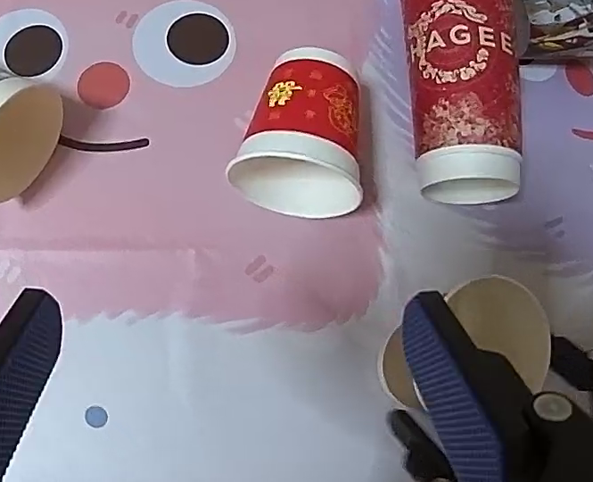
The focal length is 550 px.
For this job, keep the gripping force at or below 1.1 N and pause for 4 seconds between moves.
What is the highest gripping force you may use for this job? The highest gripping force I may use is 1.1 N.
How much more depth does the table at <160, 365> have than the cup at <504, 325>? Reply in plain English. Approximately 4.7 cm.
Distance of point <482, 66> from the lens? Reply in plain English. Looks like 30.3 cm.
In this picture, how far from the camera is point <387, 417>? Reply in plain English. 32.1 cm.
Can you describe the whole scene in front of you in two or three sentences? Several paper cups lie on a surface covered with a pastel sheet printed with cartoon faces. Two of the cups near the top have red printed designs, and plainer ones sit at the left edge and lower right. My two dark gripper fingers reach in from the bottom corners.
How far does the camera sit from point <349, 243>? Reply in plain English. Point <349, 243> sits about 34.2 cm away.
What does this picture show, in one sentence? It shows a view between two gripper fingers of paper cups scattered over a colourful cartoon-print covering.
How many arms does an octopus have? Eight arms
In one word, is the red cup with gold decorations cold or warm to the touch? Unknown
